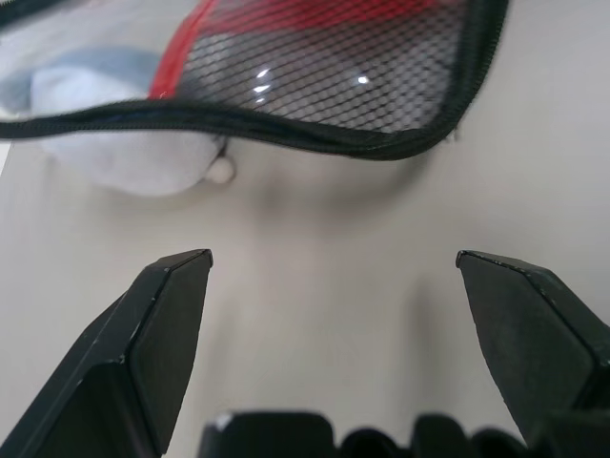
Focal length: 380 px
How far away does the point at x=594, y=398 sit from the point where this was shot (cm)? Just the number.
6
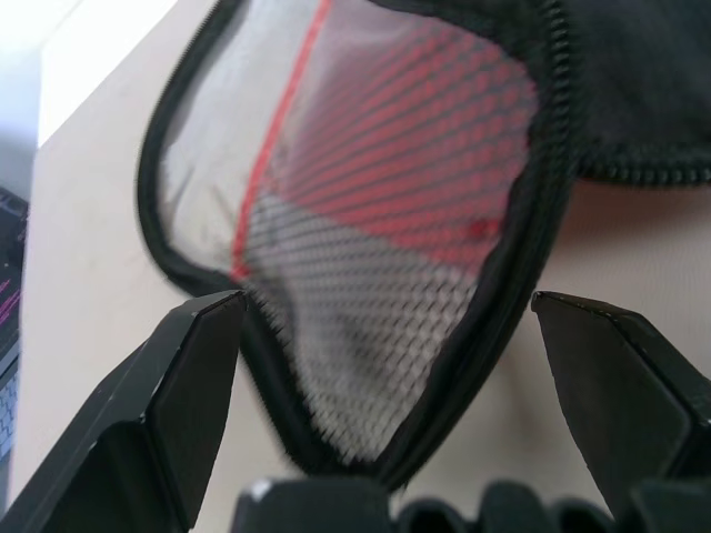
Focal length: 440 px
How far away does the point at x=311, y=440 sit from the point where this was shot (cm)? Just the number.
11
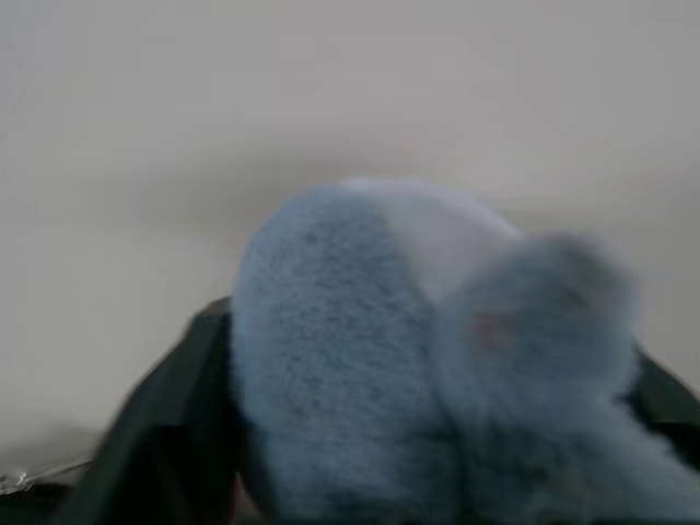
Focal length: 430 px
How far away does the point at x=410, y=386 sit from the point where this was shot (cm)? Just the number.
6
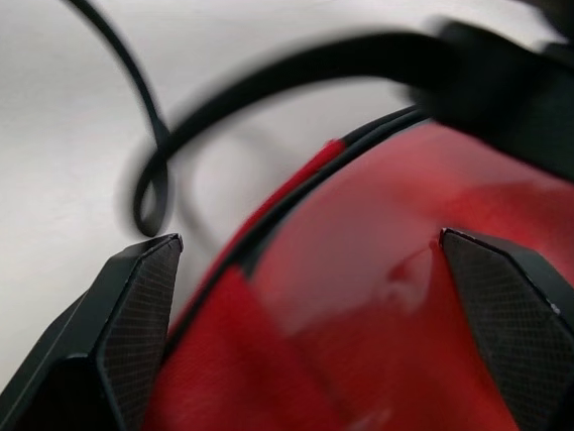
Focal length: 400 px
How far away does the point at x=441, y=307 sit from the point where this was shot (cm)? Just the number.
10
